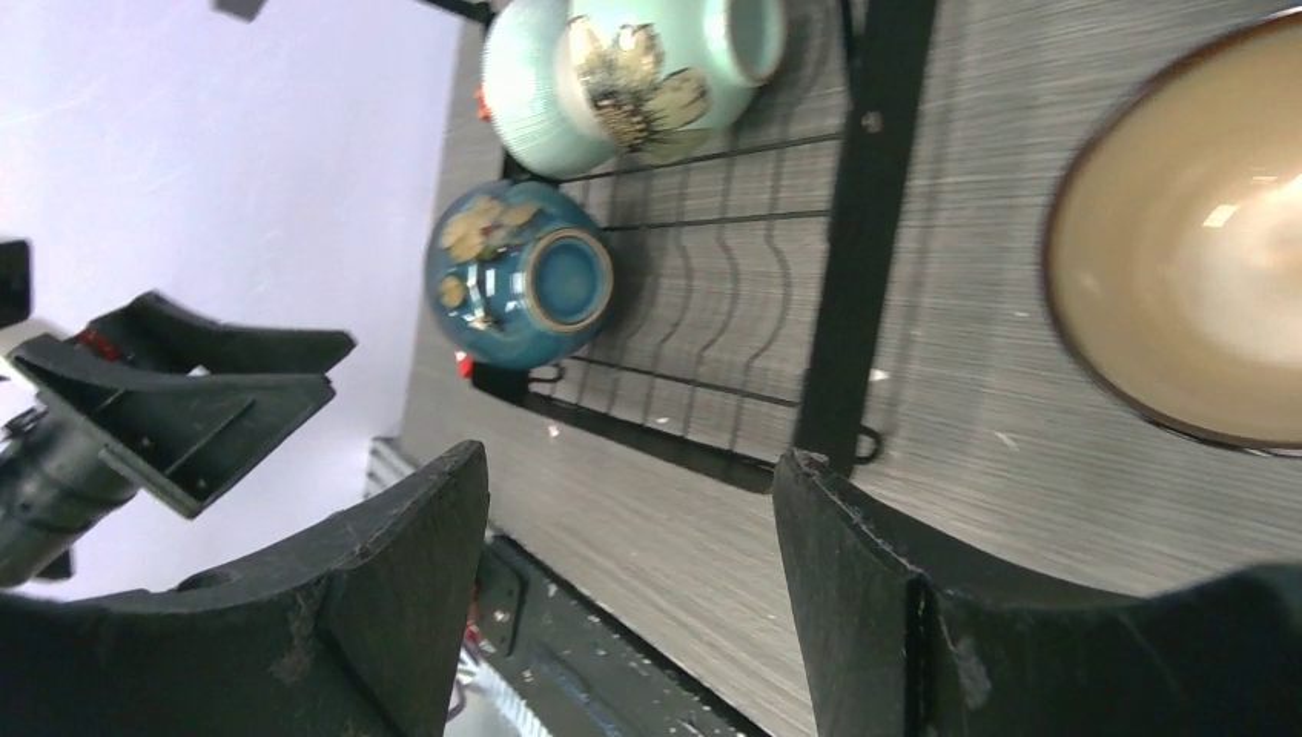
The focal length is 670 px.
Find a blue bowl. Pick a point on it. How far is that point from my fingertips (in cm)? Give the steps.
Where the fingertips would meet: pixel (629, 457), depth ≈ 14.9 cm
Blue bowl: pixel (518, 260), depth ≈ 36.9 cm
Forward = object depth - fingertip depth = 36.9 - 14.9 = 22.0 cm
Right of the fingertips ≈ -6.6 cm
Down from the fingertips ≈ -8.3 cm
Distance = sqrt(forward^2 + right^2 + down^2) = sqrt(22.0^2 + (-6.6)^2 + (-8.3)^2) = 24.4 cm
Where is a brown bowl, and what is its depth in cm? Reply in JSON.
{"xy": [1173, 229], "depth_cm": 21.1}
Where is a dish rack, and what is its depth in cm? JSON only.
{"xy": [730, 244], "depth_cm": 38.1}
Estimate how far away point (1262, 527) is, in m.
0.202
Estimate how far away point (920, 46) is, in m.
0.268
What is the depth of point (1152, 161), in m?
0.193
